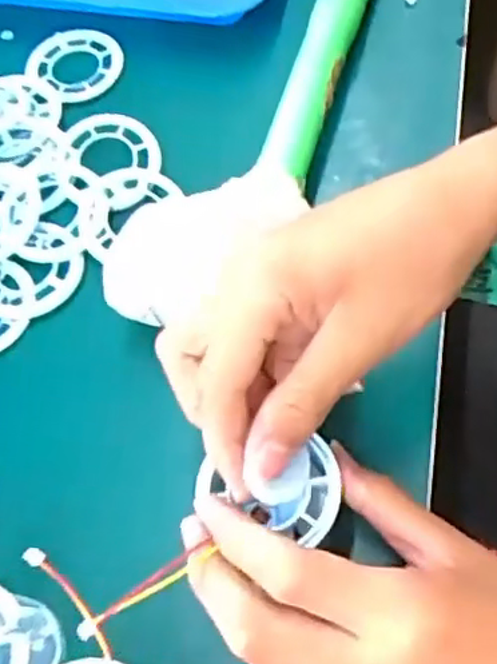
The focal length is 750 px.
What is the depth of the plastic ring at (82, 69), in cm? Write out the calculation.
Opposite edges: (24, 67), (124, 67)
Real span ≈ 6.1 cm
Span in the image = 124 - 24 = 100 px
Distance from the camera = focal length × real span / span in the image = 750 × 6.1 / 100 = 45.8 cm
